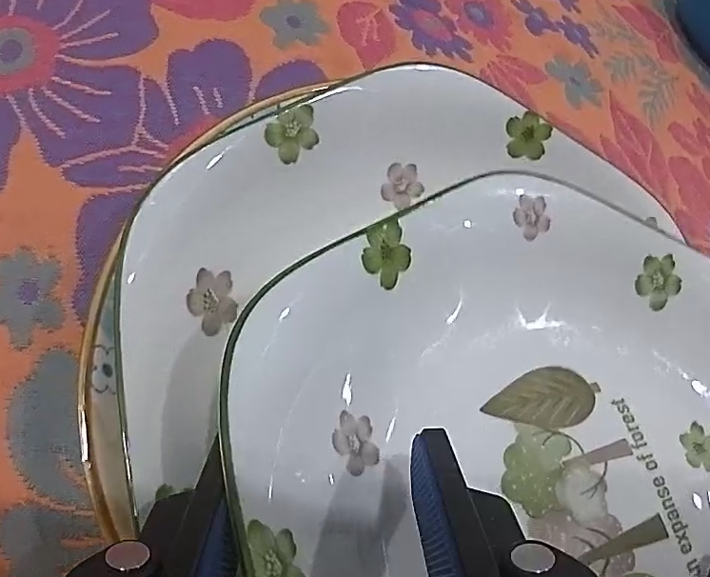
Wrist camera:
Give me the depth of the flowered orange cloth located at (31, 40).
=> approx. 0.178 metres
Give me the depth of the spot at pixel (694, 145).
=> approx. 0.293 metres
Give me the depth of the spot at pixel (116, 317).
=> approx. 0.113 metres
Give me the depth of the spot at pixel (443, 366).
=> approx. 0.151 metres
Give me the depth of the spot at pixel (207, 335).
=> approx. 0.124 metres
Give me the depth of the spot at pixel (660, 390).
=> approx. 0.168 metres
